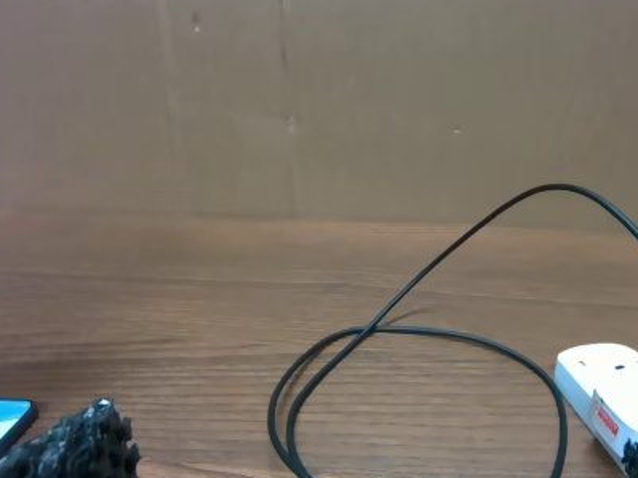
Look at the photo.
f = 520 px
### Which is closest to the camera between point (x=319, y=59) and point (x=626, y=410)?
Point (x=626, y=410)

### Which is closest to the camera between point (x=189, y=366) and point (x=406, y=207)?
Point (x=189, y=366)

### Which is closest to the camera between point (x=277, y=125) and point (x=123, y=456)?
Point (x=123, y=456)

